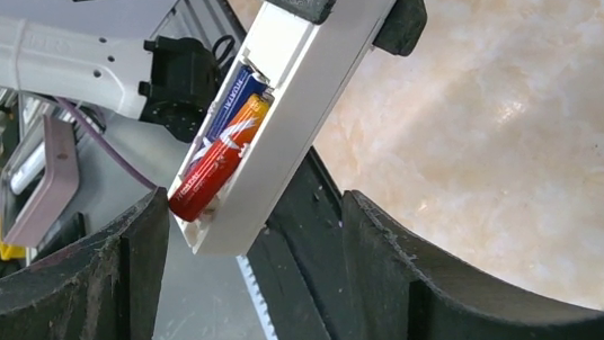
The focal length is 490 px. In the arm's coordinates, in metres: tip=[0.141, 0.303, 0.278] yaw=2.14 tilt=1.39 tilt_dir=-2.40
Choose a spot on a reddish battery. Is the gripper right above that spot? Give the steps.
Reddish battery: pixel (216, 166)
Going straight down, the gripper lands at: (255, 199)
Gap right in the picture: about -0.002 m
Gap up in the picture: about 0.007 m
Picture right, in the arm's axes = (cos(yaw), sin(yaw)) = (cos(2.14), sin(2.14)) = (-0.539, 0.842)
Picture up, in the arm's axes = (-sin(yaw), cos(yaw)) = (-0.842, -0.539)
Move = gap right * picture right + gap up * picture up = -0.002 * (-0.539, 0.842) + 0.007 * (-0.842, -0.539) = (-0.005, -0.005) m
Goal = tip + move = (0.141, 0.303) + (-0.005, -0.005) = (0.136, 0.298) m
Length of the move = sqrt((-0.005)^2 + (-0.005)^2) = 0.007 m
Lined up (within 0.02 m)? 0.007 < 0.02, so yes
